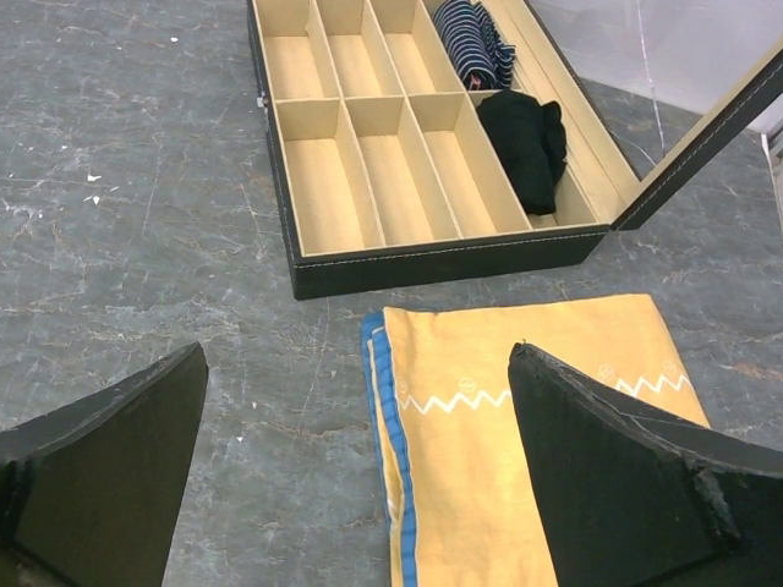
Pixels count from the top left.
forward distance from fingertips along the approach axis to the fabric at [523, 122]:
30.3 centimeters
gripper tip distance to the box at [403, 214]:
31.4 centimeters
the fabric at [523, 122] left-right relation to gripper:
Right
